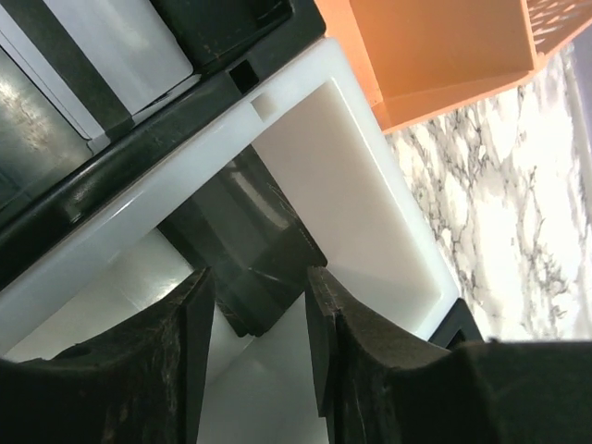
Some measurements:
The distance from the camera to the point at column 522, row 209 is 0.354 meters.
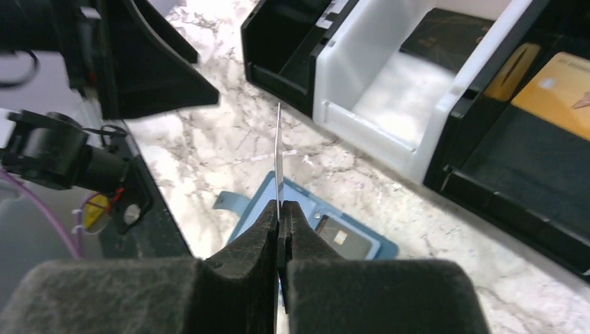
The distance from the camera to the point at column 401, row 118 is 0.287 meters.
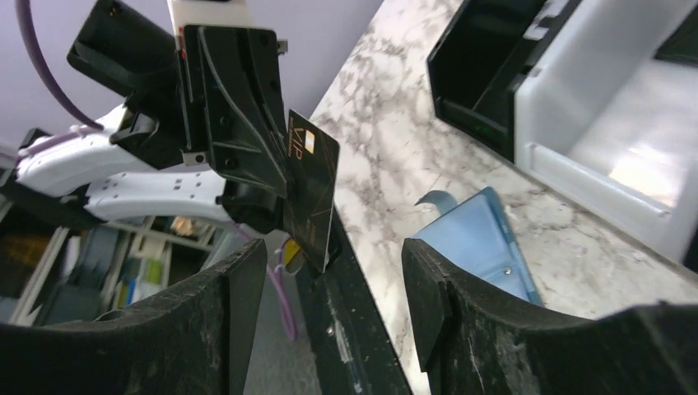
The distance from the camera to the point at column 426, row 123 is 0.432 meters.
